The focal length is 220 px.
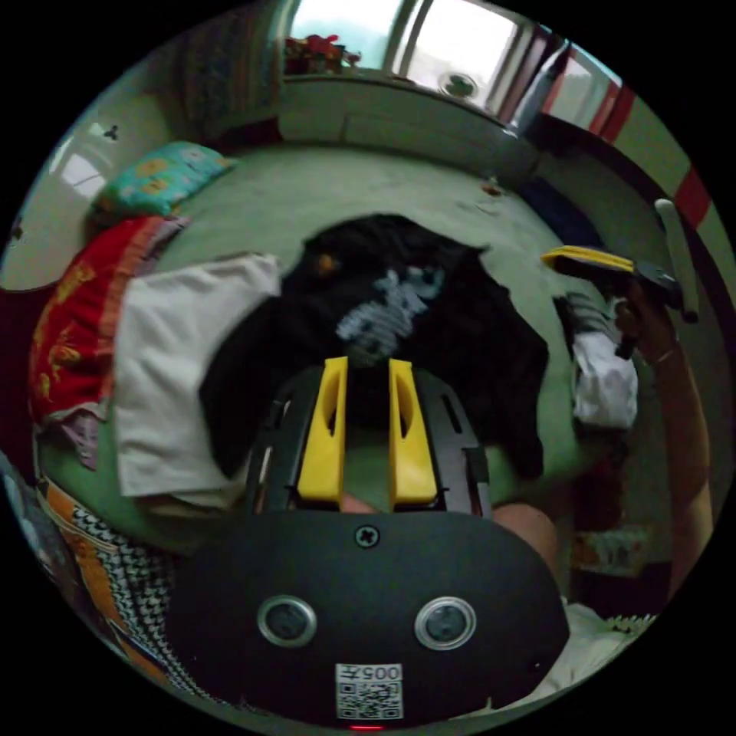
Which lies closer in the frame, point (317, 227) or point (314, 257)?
point (314, 257)

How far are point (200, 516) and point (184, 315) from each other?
0.923 feet

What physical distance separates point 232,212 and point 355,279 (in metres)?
0.519

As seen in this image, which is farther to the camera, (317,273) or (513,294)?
(513,294)

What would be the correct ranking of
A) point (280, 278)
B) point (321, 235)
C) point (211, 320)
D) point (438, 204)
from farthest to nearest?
1. point (438, 204)
2. point (321, 235)
3. point (280, 278)
4. point (211, 320)

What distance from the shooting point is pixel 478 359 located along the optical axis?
0.381m

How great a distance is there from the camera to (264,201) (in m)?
0.497

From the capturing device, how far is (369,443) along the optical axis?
12.58 inches

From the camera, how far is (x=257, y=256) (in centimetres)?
28.5

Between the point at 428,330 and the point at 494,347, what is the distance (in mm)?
152

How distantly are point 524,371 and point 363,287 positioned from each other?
0.363 metres

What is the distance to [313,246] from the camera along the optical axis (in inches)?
15.15

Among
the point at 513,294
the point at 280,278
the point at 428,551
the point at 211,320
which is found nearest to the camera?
the point at 428,551

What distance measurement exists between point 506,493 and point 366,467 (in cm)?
27.3

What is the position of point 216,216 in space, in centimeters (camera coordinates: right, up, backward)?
(-47.1, 47.6, -44.9)

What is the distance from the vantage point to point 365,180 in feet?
2.084

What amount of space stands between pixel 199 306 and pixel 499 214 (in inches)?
47.03

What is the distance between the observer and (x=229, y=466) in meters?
0.205

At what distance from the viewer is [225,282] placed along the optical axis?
26.8cm

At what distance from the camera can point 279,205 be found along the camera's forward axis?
1.608ft

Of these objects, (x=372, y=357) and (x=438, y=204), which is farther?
(x=438, y=204)

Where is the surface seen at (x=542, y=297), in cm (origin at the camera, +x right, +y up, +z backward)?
(54.4, 23.7, -52.5)

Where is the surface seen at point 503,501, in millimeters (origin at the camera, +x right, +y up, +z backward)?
(247, -239, -311)
